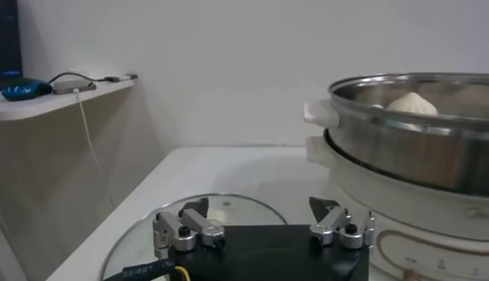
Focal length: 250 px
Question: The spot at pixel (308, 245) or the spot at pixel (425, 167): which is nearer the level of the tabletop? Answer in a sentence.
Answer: The spot at pixel (425, 167) is lower.

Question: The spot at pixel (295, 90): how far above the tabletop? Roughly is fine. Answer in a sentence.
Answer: Its height is 15 cm.

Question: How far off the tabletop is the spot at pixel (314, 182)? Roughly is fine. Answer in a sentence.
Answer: It's 0 cm up.

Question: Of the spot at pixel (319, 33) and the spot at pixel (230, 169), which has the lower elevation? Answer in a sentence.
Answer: The spot at pixel (230, 169) is lower.

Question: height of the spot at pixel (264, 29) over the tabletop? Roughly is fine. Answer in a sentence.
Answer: It's 31 cm up.

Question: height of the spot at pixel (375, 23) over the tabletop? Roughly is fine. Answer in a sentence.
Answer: It's 30 cm up.

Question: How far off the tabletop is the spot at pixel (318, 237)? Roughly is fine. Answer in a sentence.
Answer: It's 20 cm up.

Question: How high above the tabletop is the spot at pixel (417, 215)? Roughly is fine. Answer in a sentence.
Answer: Its height is 11 cm.

